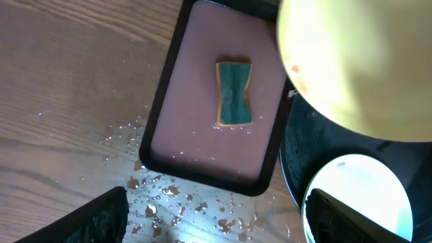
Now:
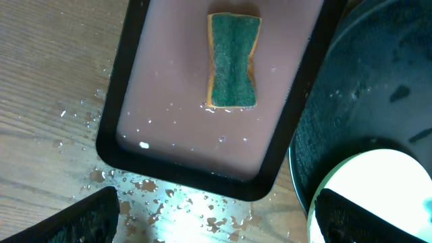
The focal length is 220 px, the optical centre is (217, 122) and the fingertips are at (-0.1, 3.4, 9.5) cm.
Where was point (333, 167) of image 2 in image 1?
[317, 171]
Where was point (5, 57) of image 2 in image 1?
[77, 96]
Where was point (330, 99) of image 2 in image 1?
[308, 118]
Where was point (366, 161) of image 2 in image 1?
[343, 165]
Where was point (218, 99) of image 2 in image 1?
[225, 119]
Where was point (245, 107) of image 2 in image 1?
[244, 125]
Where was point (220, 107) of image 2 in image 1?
[226, 125]
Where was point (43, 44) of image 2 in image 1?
[104, 87]
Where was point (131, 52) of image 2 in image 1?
[163, 89]
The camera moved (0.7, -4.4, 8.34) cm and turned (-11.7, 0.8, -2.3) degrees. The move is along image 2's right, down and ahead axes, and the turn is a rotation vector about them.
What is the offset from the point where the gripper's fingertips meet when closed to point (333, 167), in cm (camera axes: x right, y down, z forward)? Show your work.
Same point in image 1: (317, 171)
Lens distortion: small
Without the rotation = (317, 171) rotated by (11.7, -0.8, 2.3) degrees = (310, 129)
Shift in y = 129 - 167 = -38 px
Pixels from centre = 129 - 122 = 7 px
Depth = (focal length × move down - pixels from centre × move ahead) / shift = (220 × (-4.4) - 7 × 8.34) / (-38) = (-968 - 58.38) / (-38) = -1026.38 / (-38) = 27.0 cm
Right of the camera ≈ 14.3 cm
Down from the camera ≈ 5.7 cm
From the fingertips = (right, down, depth) - fingertips = (14.3, 5.7, 27.0) - (-0.1, 3.4, 9.5) = (14.4, 2.3, 17.5) cm
Between the fingers? no
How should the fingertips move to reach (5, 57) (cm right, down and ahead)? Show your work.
Same point in image 1: (77, 96)
Lens distortion: small
Without the rotation = (77, 96) rotated by (11.7, -0.8, 2.3) degrees = (68, 42)
Shift in x = 68 - 5 = 63 px
Pixels from centre = 68 - 217 = -149 px
Depth = (focal length × move right - pixels from centre × move ahead) / shift = (220 × 0.7 - (-149) × 8.34) / 63 = (154 - (-1242.66)) / 63 = 1396.66 / 63 = 22.2 cm
Right of the camera ≈ -21.7 cm
Down from the camera ≈ -6.6 cm
From the fingertips = (right, down, depth) - fingertips = (-21.7, -6.6, 22.2) - (-0.1, 3.4, 9.5) = (-21.6, -10.0, 12.7) cm
Between the fingers? no
